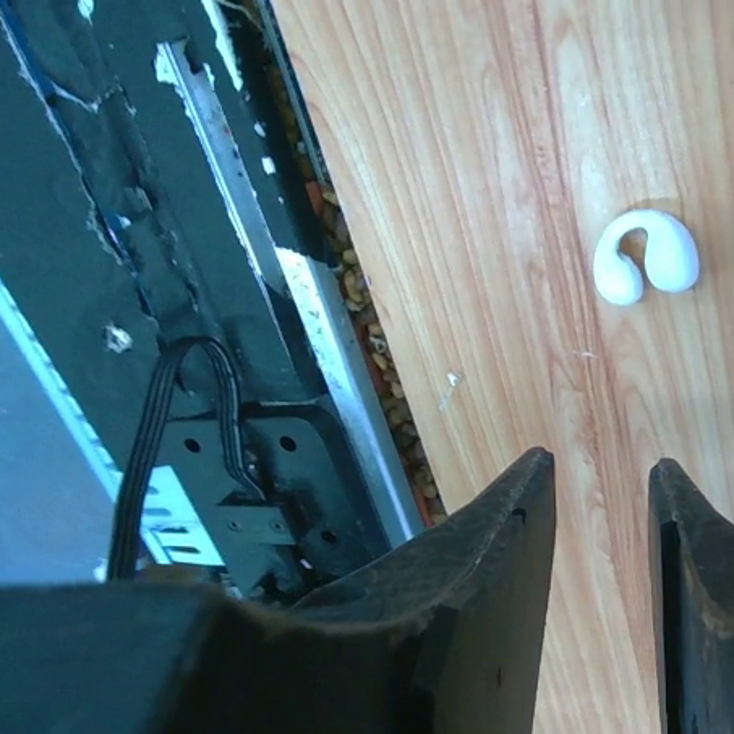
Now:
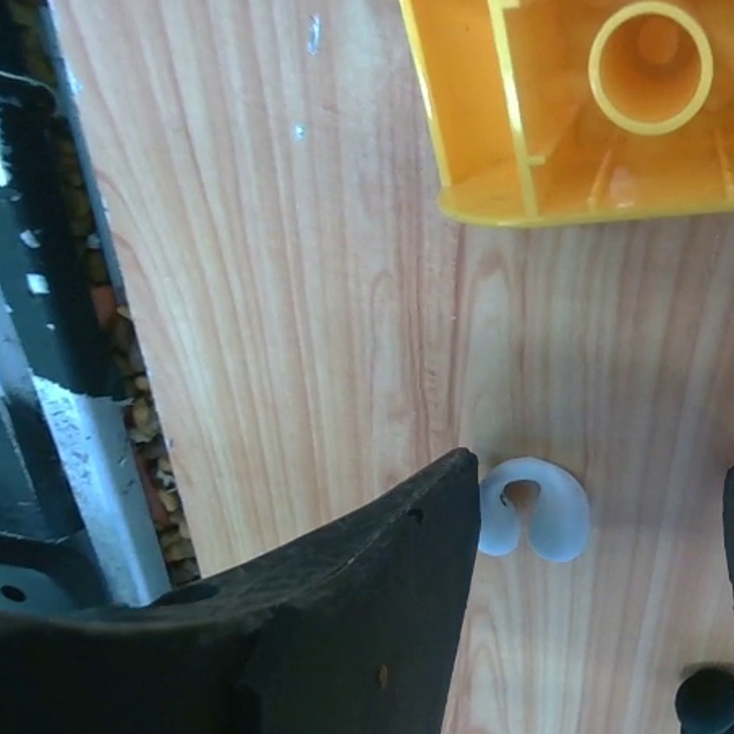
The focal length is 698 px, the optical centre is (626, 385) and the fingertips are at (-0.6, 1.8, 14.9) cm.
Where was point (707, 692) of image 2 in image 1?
out of view
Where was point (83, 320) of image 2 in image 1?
[300, 193]
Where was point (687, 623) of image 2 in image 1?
out of view
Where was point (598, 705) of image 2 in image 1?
out of view
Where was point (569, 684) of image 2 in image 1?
[729, 470]
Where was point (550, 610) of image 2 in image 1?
[688, 371]
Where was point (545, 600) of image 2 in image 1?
[681, 360]
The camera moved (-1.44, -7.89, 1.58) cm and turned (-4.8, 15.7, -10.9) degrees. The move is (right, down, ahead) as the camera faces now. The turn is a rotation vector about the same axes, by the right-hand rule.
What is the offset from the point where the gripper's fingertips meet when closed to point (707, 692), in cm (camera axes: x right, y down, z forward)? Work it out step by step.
In image 1: out of view, so can't triangulate
Depth by eye ~ 18.1 cm
Right of the camera = (x - centre x) * depth / focal length = (707 - 626) * 18.1 / 698 = 2.1 cm
Down from the camera = (y - centre y) * depth / focal length = (692 - 385) * 18.1 / 698 = 8.0 cm
From the fingertips = (right, down, depth) - fingertips = (2.1, 8.0, 18.1) - (-0.6, 1.8, 14.9) = (2.7, 6.2, 3.2) cm
Between the fingers? no
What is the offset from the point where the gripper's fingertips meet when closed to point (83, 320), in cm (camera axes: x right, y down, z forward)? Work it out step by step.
In image 1: (300, 193)
Lens distortion: small
Without the rotation = (300, 193) rotated by (4.8, -15.7, 10.9) degrees = (71, -8)
Parallax in y = -8 - 320 = -328 px
Pixels from centre = -8 - 385 = -393 px
Depth = (focal length * move down - pixels from centre * move ahead) / parallax = (698 * (-7.89) - (-393) * 1.58) / (-328) = (-5507.22 - (-620.94)) / (-328) = -4886.28 / (-328) = 14.9 cm
Right of the camera ~ -11.8 cm
Down from the camera ~ -1.4 cm
From the fingertips = (right, down, depth) - fingertips = (-11.8, -1.4, 14.9) - (-0.6, 1.8, 14.9) = (-11.2, -3.2, 0.0) cm
Between the fingers? no
